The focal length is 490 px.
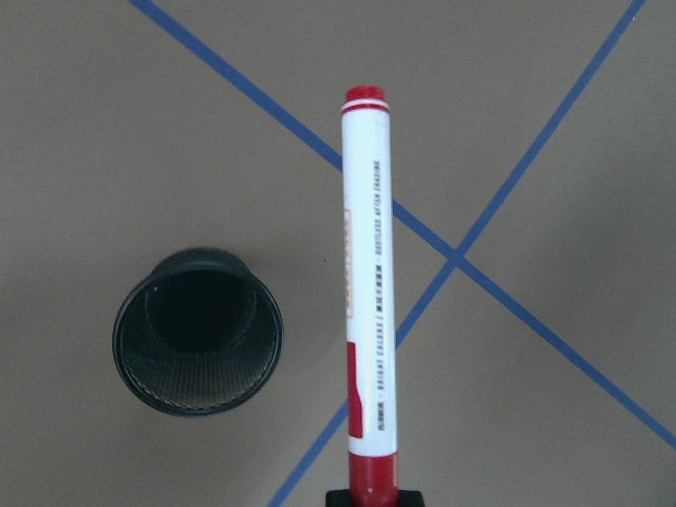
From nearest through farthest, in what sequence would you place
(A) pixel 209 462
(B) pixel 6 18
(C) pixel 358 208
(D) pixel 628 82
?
(C) pixel 358 208 → (B) pixel 6 18 → (A) pixel 209 462 → (D) pixel 628 82

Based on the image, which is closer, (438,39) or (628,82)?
(438,39)

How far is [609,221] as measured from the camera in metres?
0.470

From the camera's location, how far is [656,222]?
48.6cm

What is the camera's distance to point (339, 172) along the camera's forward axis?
388 millimetres

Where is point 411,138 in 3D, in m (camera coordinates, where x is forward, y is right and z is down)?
(0.399, 0.060, -0.095)

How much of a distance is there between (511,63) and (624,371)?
338 mm

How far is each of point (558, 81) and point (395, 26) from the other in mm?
157

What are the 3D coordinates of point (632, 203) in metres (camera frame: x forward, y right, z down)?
(0.473, 0.285, -0.051)

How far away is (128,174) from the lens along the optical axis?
0.344 meters

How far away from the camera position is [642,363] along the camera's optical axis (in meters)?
0.518

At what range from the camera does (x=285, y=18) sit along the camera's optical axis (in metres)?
0.354

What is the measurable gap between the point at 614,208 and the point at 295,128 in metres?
0.317

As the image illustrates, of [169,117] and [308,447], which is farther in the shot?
[308,447]

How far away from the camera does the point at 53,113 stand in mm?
324

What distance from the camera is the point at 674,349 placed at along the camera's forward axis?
528 millimetres

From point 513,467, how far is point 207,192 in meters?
0.402

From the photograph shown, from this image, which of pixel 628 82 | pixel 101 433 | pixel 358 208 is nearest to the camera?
pixel 358 208

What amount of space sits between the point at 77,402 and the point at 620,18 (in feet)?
1.811

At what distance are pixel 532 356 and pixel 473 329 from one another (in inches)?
2.97

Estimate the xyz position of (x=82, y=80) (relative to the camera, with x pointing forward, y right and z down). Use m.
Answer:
(0.326, -0.170, -0.116)

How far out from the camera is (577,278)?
0.472 m
